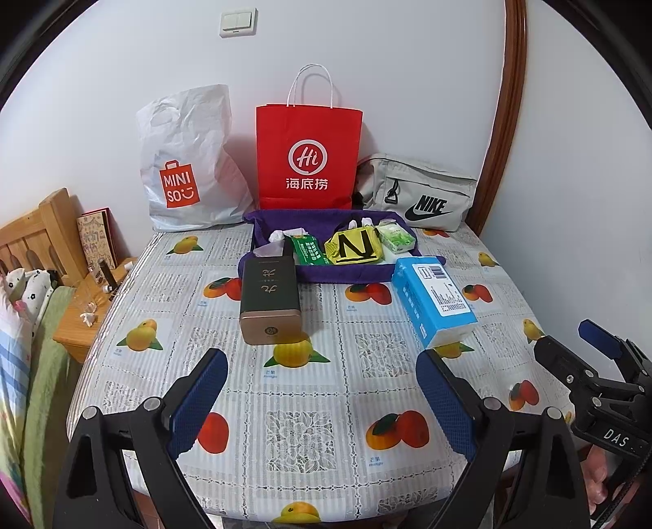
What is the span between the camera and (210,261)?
458 mm

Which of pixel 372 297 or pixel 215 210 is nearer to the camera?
pixel 372 297

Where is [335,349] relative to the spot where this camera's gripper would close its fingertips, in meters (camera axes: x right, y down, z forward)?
(0.019, 0.060, 0.215)

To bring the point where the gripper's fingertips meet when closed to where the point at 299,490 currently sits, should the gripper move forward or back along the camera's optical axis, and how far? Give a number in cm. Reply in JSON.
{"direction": "forward", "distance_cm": 7.0}

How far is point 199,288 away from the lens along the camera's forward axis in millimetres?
402

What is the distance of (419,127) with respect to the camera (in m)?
0.576

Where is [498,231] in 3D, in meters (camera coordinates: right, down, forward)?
(0.602, -0.174, 0.687)

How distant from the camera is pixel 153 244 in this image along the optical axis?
18.96 inches

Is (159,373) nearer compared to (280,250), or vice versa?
(159,373)

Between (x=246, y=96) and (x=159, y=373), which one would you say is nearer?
(x=159, y=373)

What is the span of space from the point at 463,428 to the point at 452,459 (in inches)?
10.40

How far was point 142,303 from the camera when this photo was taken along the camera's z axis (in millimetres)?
361

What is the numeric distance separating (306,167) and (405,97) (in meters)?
0.359

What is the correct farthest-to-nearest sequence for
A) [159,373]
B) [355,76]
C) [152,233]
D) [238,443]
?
[152,233] → [355,76] → [159,373] → [238,443]

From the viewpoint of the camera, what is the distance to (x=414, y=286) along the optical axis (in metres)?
0.374

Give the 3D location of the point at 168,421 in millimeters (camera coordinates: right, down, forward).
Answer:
(-49, 45, 60)

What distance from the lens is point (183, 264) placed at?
1.451ft

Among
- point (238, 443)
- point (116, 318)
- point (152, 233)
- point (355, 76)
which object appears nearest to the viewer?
point (238, 443)

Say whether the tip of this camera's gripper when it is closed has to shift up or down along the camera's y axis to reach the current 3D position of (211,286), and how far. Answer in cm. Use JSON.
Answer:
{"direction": "up", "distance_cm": 2.8}

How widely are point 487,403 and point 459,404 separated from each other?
0.011 metres

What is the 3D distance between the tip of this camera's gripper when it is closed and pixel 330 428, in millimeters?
190

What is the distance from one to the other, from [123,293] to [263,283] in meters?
0.303

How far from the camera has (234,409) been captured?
26.4 centimetres

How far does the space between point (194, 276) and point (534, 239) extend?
0.877 m

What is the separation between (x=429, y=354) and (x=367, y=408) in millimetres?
222

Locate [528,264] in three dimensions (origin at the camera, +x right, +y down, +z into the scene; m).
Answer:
(0.624, -0.056, 0.566)

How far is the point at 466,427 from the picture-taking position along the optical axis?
0.063m
